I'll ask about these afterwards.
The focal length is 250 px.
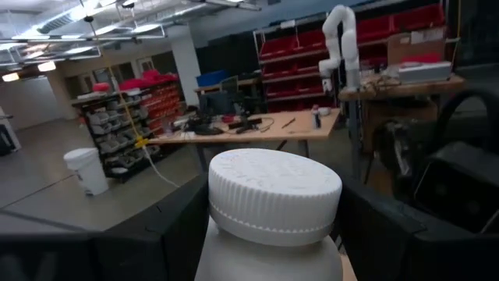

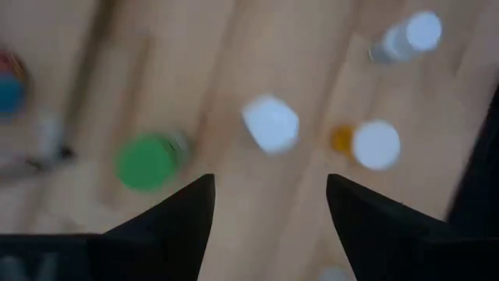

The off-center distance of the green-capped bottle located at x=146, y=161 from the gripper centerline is 9 cm left.
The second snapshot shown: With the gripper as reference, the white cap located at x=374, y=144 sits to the right.
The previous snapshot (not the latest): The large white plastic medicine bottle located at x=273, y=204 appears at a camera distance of 8 cm.
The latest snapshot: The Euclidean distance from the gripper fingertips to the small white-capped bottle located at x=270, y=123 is 11 cm.
